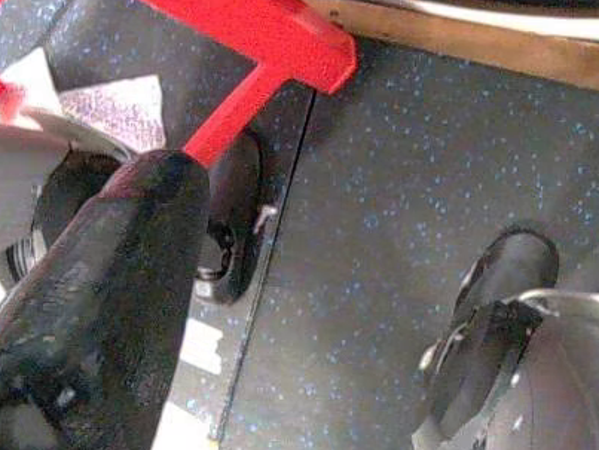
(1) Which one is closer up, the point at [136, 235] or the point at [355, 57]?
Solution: the point at [136, 235]
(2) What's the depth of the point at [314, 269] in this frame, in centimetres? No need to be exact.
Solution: 64 cm
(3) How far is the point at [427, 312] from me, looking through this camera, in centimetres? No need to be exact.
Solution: 61 cm
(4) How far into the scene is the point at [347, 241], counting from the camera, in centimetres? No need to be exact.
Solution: 62 cm
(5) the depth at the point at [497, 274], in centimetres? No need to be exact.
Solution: 56 cm
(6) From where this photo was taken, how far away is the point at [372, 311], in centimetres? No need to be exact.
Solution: 62 cm
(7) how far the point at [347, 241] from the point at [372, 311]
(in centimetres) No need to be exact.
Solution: 8 cm
